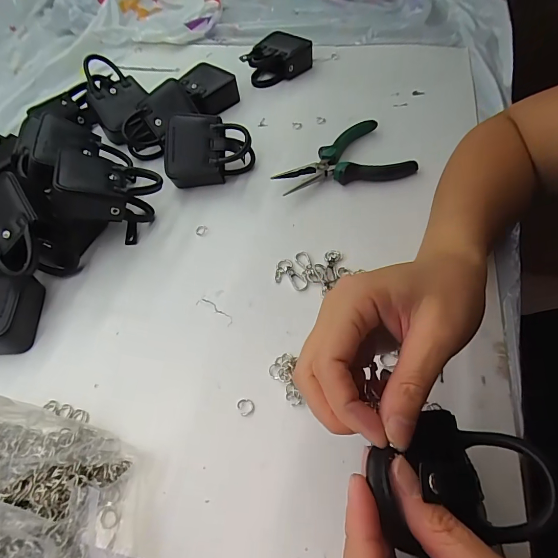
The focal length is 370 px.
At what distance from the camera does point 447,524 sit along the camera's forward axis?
14.1cm

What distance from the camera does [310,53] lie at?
1.802 ft

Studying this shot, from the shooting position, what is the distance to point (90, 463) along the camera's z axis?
0.267m

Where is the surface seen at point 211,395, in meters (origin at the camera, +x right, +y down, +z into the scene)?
(-0.055, 0.095, 0.299)

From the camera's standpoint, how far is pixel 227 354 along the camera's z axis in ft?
1.044

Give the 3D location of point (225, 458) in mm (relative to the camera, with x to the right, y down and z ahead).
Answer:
(-39, 132, 271)

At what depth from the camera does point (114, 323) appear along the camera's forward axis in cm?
34.7

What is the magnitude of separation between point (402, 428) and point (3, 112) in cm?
72.8

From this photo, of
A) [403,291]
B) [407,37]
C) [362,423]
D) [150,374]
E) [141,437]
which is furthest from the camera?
[407,37]

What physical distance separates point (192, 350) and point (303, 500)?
0.483 feet

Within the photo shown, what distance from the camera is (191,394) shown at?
0.988 ft

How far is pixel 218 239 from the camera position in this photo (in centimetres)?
39.3

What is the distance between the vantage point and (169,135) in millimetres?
414

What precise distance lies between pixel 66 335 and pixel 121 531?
175 mm

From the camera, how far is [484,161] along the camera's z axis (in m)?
0.303

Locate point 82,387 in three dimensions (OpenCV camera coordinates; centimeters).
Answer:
(-16.6, 9.1, 31.1)

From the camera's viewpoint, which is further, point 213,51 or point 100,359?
point 213,51

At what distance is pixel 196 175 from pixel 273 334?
207mm

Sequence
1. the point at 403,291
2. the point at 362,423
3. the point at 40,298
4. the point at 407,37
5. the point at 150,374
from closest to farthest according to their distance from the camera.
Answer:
the point at 362,423 < the point at 403,291 < the point at 150,374 < the point at 40,298 < the point at 407,37

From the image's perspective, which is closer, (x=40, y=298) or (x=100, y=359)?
(x=100, y=359)

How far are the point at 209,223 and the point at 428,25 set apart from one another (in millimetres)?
516

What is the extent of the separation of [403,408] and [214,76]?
50.9 cm
